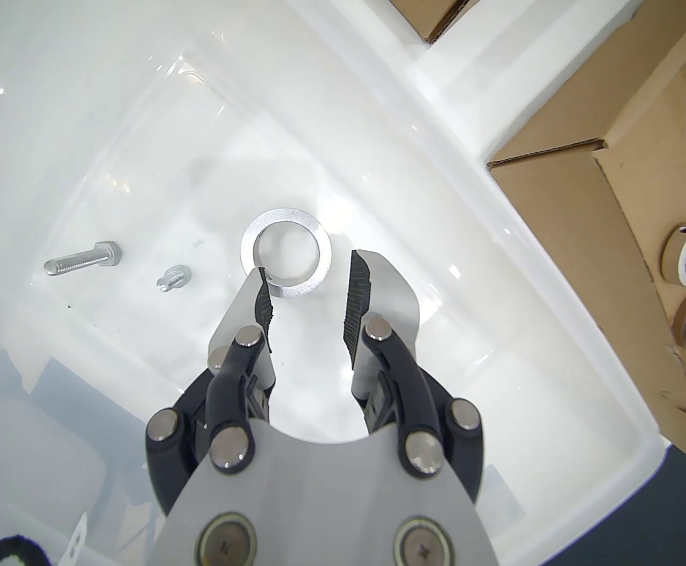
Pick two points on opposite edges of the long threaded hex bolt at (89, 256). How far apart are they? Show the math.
True size ≈ 3.9 cm
Edge pixels: (44, 264), (121, 251)
Size in pixels = √((121 − 44)² + (264 − 251)²) = 78 px
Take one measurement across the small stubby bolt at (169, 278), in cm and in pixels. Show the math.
True size ≈ 2.1 cm
Edge pixels: (156, 282), (191, 273)
Size in pixels = √((191 − 156)² + (282 − 273)²) = 36 px
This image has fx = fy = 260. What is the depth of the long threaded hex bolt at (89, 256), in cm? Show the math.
Distance = focal length × true size / size in pixels = 260 × 3.9 / 78 = 13.0 cm
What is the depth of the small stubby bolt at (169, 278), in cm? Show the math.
Distance = focal length × true size / size in pixels = 260 × 2.1 / 36 = 15.2 cm
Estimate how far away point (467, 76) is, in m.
0.14
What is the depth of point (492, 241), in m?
0.17
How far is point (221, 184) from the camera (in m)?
0.14
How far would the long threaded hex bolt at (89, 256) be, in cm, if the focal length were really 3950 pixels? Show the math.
Distance = focal length × true size / size in pixels = 3950 × 3.9 / 78 = 197.5 cm
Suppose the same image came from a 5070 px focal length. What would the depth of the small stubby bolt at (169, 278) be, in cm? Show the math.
Distance = focal length × true size / size in pixels = 5070 × 2.1 / 36 = 295.8 cm
